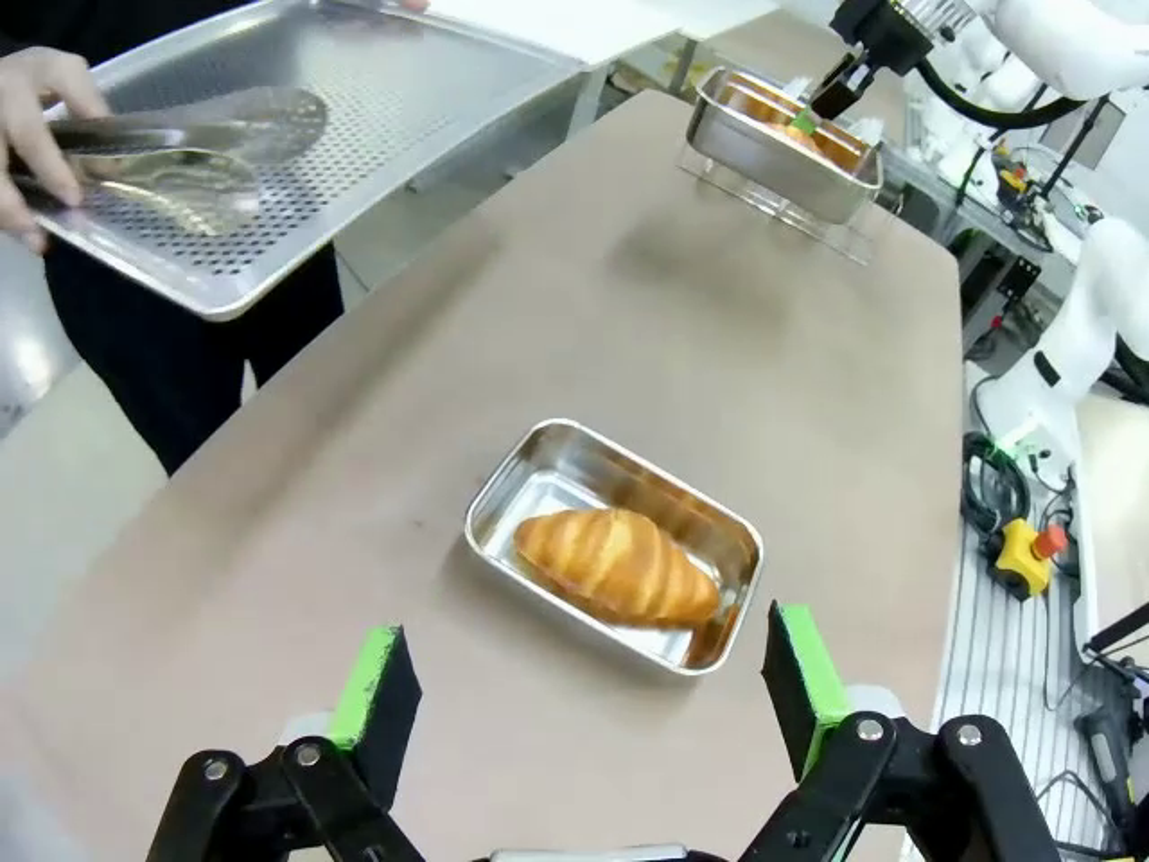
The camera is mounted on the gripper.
Set the gripper width for the golden croissant @ (607,561): how wide is it? (in meters) Round it. Answer: 0.07 m
What's the camera depth reading for the golden croissant @ (607,561)? (in meters) Round it. Answer: 0.42 m
Longest side of the golden croissant @ (607,561) — how long? (in meters) Round it. Answer: 0.14 m
